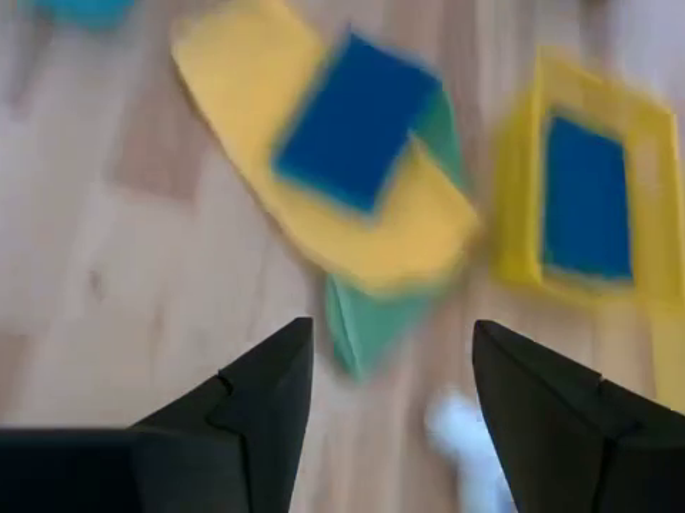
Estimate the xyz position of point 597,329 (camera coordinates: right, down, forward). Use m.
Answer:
(0.171, 0.049, 0.308)

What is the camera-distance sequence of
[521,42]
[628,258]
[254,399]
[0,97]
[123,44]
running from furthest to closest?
[521,42] > [628,258] > [123,44] > [0,97] > [254,399]

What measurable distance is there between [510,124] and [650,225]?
4.36 inches

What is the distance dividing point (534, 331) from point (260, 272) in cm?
17.5

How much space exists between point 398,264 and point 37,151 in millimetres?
190

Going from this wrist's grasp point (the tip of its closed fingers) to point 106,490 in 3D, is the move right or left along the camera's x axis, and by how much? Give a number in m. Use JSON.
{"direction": "left", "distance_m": 0.031}

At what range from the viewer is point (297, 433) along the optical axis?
90 mm

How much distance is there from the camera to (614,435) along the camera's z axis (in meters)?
0.057

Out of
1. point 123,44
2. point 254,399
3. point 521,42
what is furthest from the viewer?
point 521,42

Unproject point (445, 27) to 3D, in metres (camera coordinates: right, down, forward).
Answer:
(0.076, -0.167, 0.339)

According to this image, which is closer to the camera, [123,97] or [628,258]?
[123,97]

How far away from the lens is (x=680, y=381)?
12.48 inches

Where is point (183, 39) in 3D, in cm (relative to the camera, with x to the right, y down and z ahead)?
(-9.0, -12.3, 26.4)

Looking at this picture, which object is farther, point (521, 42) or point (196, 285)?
point (521, 42)

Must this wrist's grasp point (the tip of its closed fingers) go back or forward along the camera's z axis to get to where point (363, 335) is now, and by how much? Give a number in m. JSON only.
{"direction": "forward", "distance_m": 0.127}

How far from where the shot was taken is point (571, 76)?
0.296 m

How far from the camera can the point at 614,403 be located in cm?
6.5

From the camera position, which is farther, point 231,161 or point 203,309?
point 231,161

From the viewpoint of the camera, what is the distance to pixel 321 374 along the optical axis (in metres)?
0.242

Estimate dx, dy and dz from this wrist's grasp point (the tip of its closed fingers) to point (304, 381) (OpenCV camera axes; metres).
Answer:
(-0.020, 0.006, -0.014)

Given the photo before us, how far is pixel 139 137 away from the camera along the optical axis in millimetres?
245

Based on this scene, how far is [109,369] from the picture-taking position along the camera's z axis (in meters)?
0.212

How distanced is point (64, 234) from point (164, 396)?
0.296 ft

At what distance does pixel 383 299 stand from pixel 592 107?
0.674ft

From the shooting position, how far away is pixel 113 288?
8.73 inches

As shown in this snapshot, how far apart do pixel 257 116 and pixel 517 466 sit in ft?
0.754

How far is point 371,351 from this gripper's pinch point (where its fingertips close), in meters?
0.132
